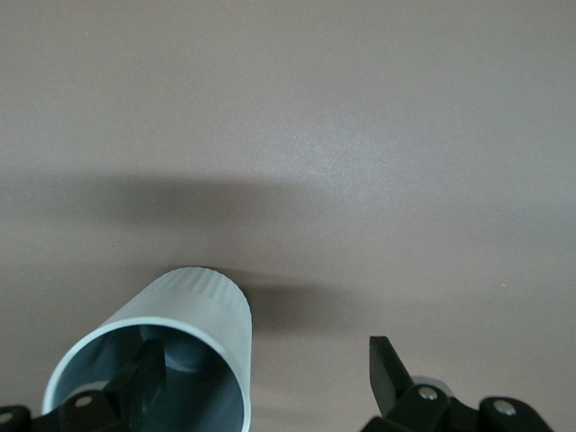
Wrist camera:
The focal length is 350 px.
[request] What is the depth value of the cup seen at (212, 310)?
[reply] From the lens, the cup seen at (212, 310) is about 0.169 m away.
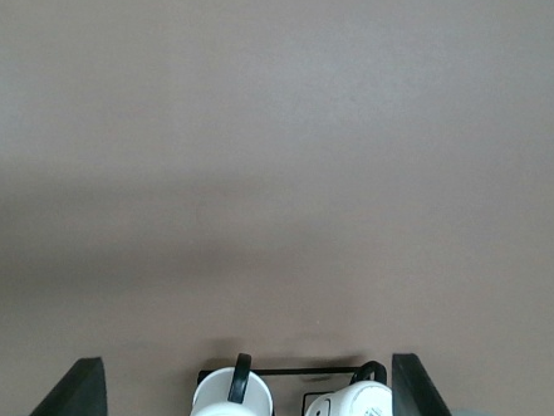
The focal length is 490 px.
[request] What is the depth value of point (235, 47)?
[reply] From the lens, point (235, 47) is about 0.572 m away.
